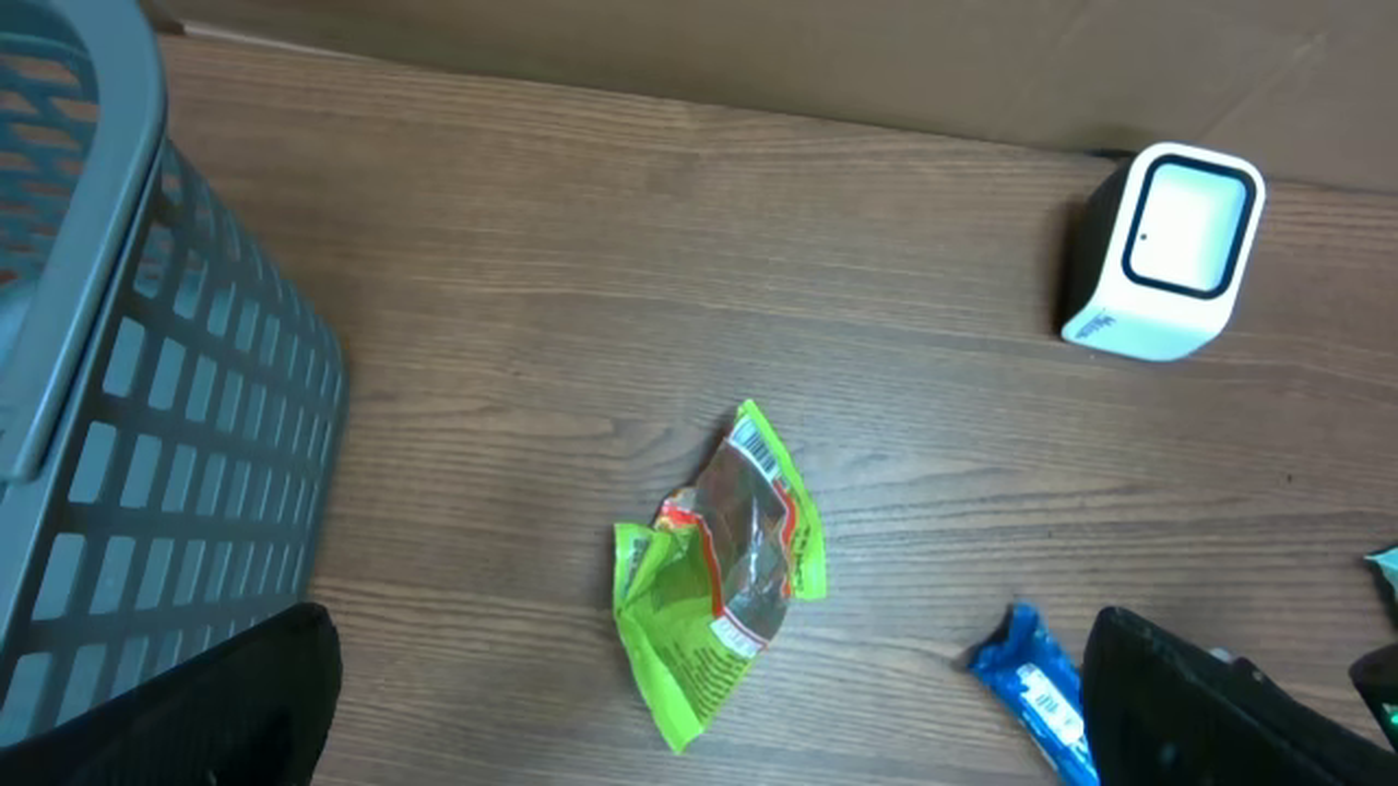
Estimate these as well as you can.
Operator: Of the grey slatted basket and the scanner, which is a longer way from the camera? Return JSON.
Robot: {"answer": "scanner"}
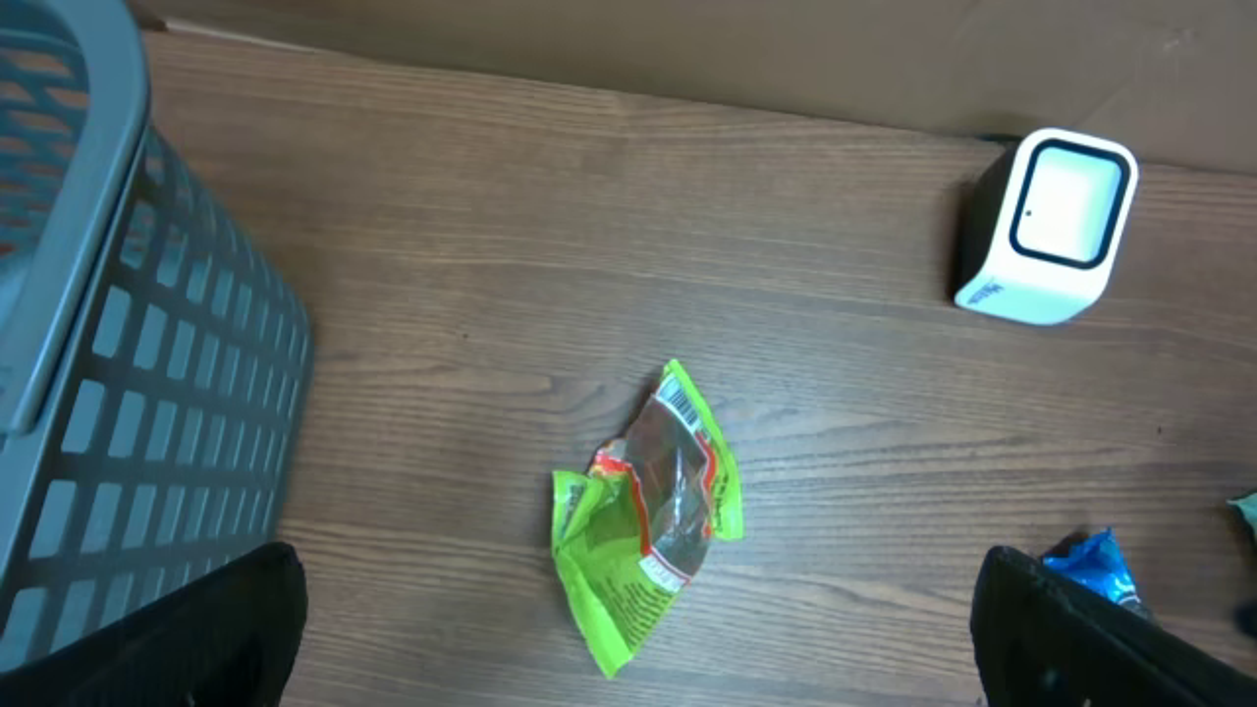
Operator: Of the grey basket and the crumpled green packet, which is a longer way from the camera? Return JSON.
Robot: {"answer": "crumpled green packet"}
